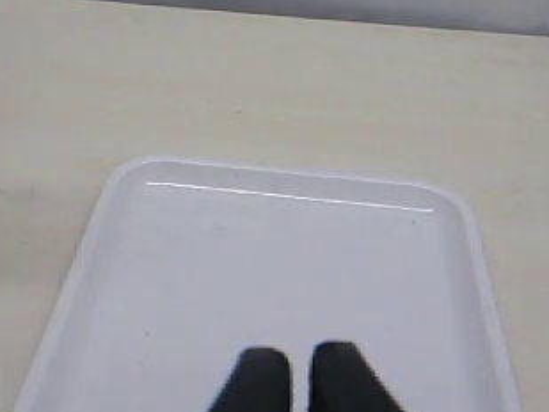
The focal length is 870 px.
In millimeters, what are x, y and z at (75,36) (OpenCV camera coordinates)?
(-146, -125, 644)

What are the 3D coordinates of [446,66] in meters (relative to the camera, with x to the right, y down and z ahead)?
(0.130, -0.105, 0.660)

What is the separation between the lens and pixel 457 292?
436 millimetres

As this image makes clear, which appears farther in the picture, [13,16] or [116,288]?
[13,16]

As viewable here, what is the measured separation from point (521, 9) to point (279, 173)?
332 millimetres

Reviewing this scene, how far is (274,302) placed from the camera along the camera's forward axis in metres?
0.42

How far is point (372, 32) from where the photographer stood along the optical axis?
0.70 m

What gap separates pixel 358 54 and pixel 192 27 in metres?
0.13

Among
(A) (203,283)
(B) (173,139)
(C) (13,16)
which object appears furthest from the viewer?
(C) (13,16)

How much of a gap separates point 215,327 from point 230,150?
16.0 centimetres

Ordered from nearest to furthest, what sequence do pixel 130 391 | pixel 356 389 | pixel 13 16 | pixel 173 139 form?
pixel 356 389 < pixel 130 391 < pixel 173 139 < pixel 13 16

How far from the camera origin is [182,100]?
577 millimetres

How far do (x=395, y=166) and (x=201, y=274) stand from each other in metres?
0.16

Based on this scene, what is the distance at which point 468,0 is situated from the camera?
2.344 feet

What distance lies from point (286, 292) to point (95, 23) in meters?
0.33

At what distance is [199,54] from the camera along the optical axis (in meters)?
0.64

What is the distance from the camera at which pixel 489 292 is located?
16.77 inches

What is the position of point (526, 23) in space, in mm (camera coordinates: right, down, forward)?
(207, -150, 725)

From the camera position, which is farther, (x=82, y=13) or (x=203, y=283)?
(x=82, y=13)

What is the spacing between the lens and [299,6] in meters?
0.72

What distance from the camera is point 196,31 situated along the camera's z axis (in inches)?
26.50

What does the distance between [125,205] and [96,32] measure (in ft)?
0.76

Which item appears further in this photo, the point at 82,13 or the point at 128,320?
the point at 82,13
